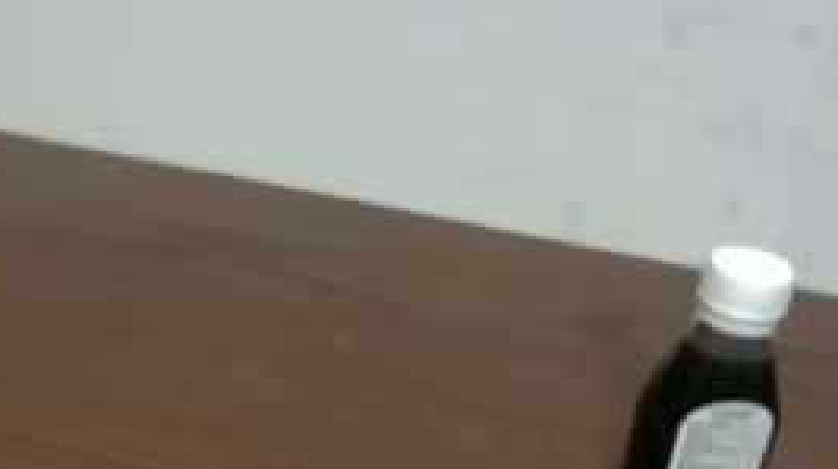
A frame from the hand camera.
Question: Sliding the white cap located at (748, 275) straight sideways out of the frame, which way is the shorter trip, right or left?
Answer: Right.

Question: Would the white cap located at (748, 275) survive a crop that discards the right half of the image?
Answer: No.

